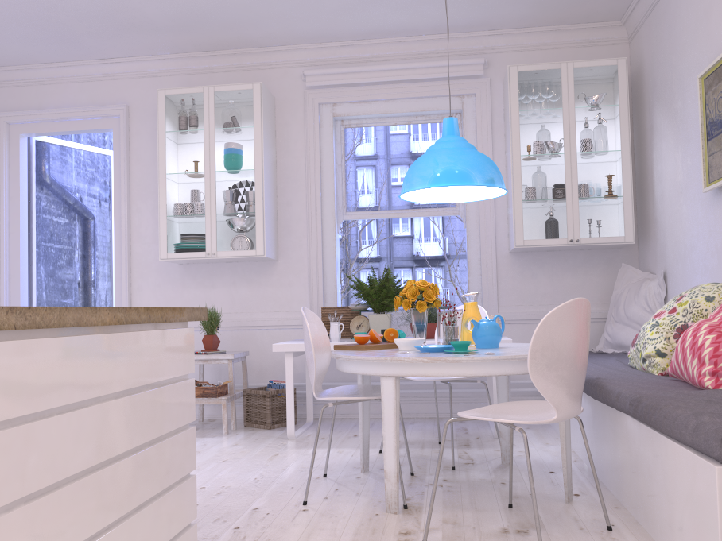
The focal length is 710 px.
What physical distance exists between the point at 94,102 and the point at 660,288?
4.61m

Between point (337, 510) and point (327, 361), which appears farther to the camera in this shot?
point (327, 361)

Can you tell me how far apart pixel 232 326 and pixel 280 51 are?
2.23m

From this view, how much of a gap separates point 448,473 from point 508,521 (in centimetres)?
81

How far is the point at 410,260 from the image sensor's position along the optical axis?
8805 millimetres

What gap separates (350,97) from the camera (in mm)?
5584

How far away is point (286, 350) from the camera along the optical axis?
14.8 feet

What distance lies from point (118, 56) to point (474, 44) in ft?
9.36

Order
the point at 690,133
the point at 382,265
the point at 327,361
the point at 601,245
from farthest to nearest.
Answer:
the point at 382,265 > the point at 601,245 > the point at 690,133 > the point at 327,361

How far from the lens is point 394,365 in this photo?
2.82 m

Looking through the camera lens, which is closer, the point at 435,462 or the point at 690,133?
the point at 435,462

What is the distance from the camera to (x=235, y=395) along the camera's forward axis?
4.97 meters

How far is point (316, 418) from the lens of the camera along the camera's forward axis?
5.40m

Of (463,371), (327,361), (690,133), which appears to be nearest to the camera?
(463,371)

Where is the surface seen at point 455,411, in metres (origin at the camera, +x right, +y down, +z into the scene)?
(0.71, 1.07, 5.33)

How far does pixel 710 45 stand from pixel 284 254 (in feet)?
10.6

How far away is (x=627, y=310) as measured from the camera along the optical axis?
483cm

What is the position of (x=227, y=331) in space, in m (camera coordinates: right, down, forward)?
(-1.06, 0.49, 5.60)

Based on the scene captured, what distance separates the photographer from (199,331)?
5.63 metres

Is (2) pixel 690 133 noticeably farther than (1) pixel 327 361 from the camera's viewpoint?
Yes

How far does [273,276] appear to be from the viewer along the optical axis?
5.58m

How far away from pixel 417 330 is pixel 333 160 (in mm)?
2446

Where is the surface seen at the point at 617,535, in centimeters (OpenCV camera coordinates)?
(91, 94, 249)
